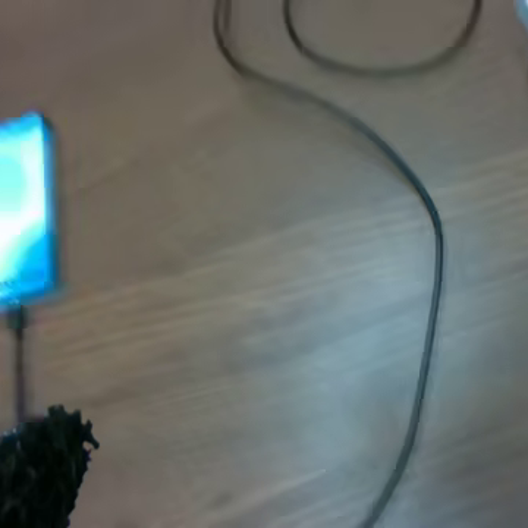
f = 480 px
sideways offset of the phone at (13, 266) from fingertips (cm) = 24.7 left
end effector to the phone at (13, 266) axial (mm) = 268
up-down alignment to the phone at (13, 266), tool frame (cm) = 8.8 down
